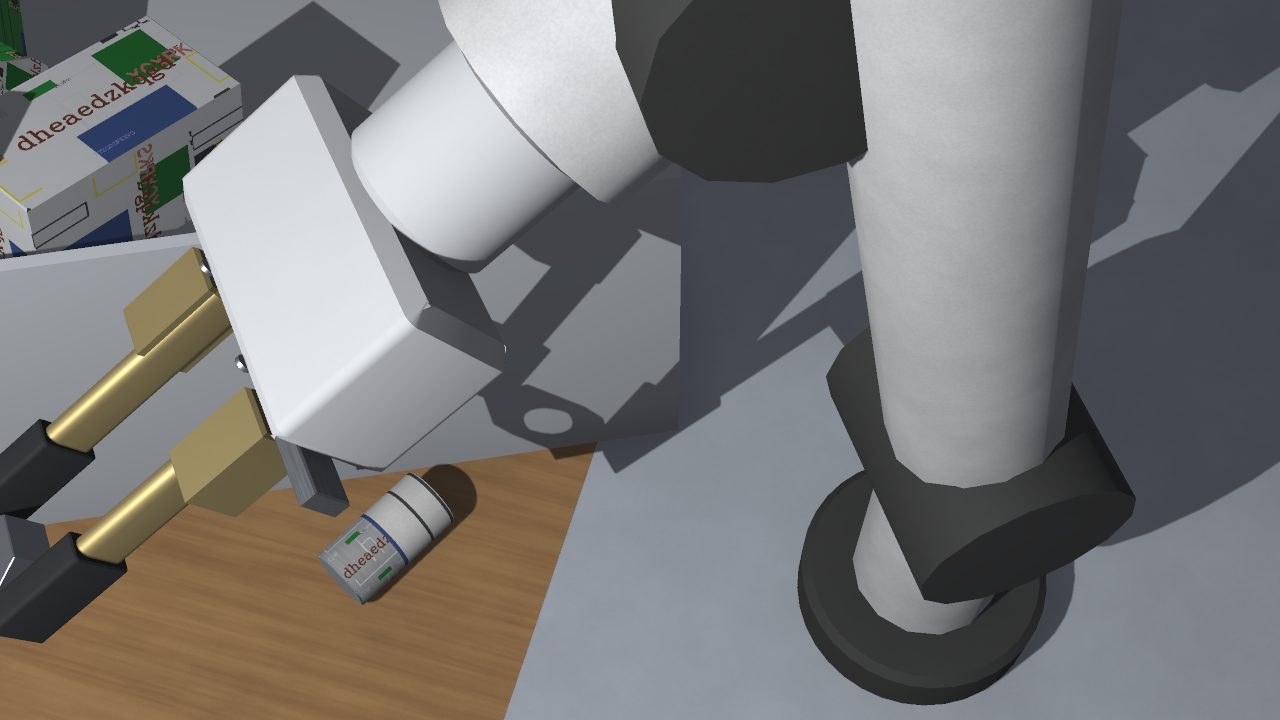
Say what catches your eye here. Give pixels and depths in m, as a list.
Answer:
- box (109,142): 0.676 m

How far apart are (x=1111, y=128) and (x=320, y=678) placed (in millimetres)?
543

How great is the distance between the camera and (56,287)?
22.65 inches

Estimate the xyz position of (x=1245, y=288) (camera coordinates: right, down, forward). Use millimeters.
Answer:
(333, -39, 807)

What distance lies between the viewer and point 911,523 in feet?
1.804

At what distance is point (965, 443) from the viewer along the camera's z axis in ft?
1.619

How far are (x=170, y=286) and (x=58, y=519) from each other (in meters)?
0.398

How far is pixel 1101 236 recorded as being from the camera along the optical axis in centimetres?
82.5

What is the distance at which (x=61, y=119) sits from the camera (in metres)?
0.679

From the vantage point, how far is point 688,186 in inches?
33.34

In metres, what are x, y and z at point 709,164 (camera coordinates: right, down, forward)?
(0.016, -0.046, 0.345)

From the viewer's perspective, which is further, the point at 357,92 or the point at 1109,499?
the point at 357,92

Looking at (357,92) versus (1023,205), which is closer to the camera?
(1023,205)

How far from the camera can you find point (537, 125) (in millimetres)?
333

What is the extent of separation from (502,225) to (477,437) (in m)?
0.392

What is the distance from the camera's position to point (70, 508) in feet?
2.417

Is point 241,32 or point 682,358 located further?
point 241,32

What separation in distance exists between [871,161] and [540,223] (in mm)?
245
